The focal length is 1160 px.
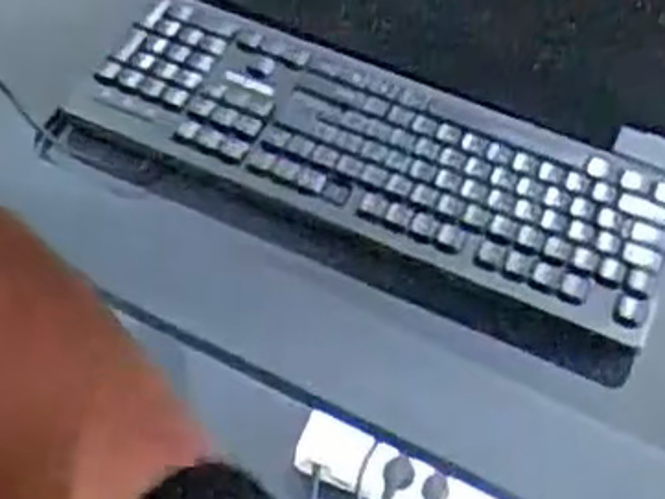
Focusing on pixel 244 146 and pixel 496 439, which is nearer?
pixel 496 439

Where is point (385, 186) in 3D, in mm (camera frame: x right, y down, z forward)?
(35, -42, 774)

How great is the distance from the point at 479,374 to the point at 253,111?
0.240 meters

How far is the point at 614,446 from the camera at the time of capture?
2.308ft

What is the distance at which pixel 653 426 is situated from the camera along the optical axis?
0.705m

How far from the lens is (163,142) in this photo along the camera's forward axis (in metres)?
0.802

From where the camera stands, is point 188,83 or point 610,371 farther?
point 188,83

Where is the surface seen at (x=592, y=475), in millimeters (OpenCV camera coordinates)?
(150, 130, 692)

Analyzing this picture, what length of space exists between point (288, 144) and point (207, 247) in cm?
8.9

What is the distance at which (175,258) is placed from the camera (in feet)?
2.596

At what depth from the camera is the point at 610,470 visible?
27.29 inches

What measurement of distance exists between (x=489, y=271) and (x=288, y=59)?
0.209 meters

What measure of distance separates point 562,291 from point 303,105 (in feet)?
0.704

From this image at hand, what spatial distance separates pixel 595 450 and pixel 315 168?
0.829 feet

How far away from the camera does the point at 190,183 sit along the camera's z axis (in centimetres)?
79.6

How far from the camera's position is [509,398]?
723mm

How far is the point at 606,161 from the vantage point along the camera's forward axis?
774mm

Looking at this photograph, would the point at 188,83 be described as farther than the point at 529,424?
Yes

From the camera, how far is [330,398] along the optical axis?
0.741 metres

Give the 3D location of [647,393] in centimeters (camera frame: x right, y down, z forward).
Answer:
(18.9, 8.5, 71.6)

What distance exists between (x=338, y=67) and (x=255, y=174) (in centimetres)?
9.6
